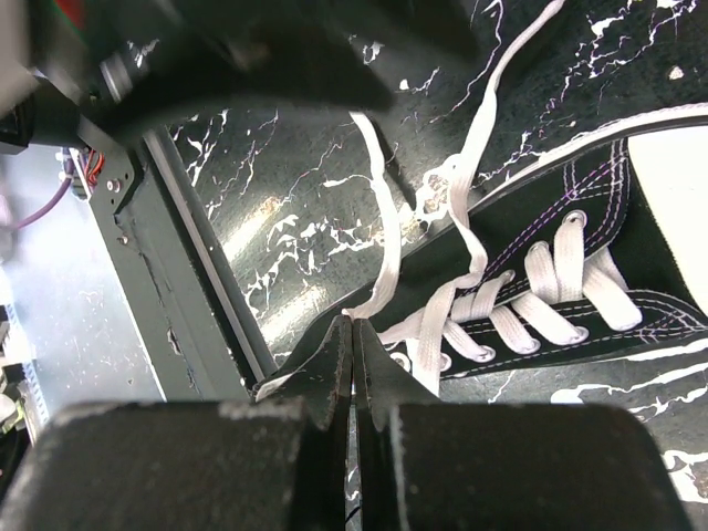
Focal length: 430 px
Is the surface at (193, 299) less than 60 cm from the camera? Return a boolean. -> true
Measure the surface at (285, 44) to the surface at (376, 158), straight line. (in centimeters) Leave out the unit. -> 9.7
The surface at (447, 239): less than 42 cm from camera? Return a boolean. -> true
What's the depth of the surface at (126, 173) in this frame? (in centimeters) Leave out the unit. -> 42.0
